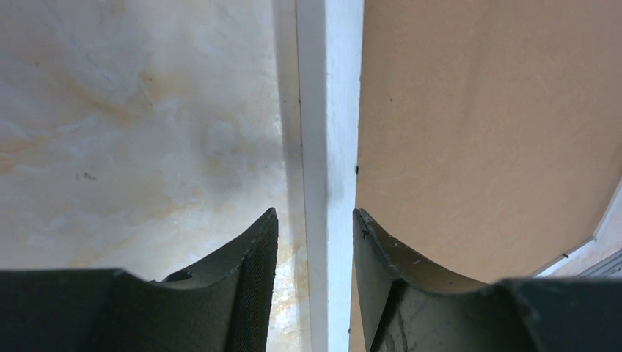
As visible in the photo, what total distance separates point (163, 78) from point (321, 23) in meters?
0.067

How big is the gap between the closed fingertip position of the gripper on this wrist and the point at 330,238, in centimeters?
3.5

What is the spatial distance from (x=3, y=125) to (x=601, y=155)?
1.515 ft

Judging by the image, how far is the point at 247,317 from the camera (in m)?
0.077

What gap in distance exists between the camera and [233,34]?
130 mm

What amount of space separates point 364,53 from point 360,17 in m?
0.020

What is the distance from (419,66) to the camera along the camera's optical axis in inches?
6.63

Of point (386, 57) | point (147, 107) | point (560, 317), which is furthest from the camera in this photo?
point (386, 57)

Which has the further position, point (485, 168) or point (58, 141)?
point (485, 168)

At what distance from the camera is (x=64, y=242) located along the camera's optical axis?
13.1 cm

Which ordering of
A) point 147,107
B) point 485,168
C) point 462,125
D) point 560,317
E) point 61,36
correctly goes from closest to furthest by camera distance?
point 560,317 < point 61,36 < point 147,107 < point 462,125 < point 485,168

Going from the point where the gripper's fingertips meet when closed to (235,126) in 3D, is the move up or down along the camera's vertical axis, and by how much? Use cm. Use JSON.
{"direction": "up", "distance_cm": 4.2}

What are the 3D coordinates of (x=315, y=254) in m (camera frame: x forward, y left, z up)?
(0.195, 0.000, -0.048)

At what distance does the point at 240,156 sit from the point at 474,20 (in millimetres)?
145

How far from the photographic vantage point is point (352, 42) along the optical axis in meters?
0.135

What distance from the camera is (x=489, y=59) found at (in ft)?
0.621

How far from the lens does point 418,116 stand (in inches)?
7.22

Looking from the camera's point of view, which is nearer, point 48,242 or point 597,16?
point 48,242

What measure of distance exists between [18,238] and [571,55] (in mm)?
335

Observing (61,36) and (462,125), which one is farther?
(462,125)

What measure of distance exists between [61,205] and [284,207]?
10.1 centimetres

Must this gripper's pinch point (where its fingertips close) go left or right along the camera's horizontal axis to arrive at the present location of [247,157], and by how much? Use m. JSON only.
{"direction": "left", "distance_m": 0.034}

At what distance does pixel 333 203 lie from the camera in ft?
0.551

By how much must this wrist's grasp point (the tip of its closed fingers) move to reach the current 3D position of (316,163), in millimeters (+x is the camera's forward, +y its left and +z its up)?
(13, 0, 26)

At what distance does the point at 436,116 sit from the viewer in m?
0.190

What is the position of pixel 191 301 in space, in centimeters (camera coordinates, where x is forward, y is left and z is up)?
(4.5, 1.8, -1.8)

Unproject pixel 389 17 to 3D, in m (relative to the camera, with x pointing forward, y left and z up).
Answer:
(0.148, -0.034, 0.074)
